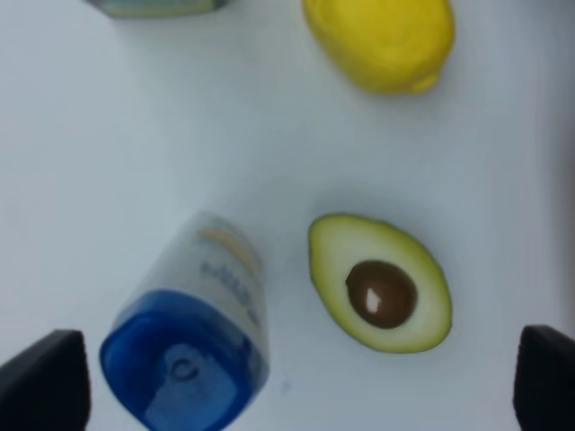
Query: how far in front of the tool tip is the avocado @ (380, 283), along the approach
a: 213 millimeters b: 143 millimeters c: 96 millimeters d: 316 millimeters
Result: b
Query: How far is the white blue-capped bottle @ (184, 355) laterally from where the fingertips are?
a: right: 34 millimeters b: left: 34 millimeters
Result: b
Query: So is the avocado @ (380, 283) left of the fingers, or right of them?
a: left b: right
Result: b
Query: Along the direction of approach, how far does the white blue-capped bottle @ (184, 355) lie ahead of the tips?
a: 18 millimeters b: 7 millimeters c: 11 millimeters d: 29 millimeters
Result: d
